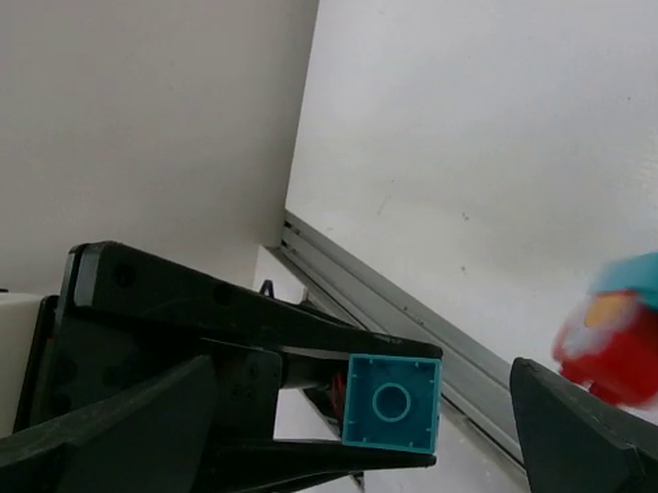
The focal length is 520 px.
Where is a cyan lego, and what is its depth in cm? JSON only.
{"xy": [391, 412], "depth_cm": 17.8}
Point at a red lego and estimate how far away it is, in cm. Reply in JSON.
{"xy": [611, 331], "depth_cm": 26.0}
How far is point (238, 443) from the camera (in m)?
0.172
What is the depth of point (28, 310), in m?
0.160
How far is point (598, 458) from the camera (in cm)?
8.9
